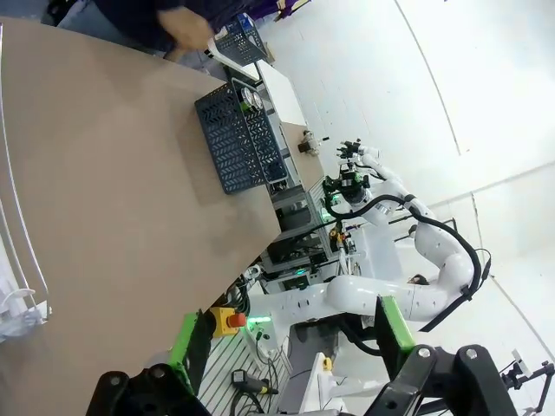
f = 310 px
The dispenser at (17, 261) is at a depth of 10.6 in.
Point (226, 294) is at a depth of 37.0 in.
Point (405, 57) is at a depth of 133.2 in.
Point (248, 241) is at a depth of 34.8 in.
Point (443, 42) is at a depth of 124.2 in.
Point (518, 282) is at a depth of 110.0 in.
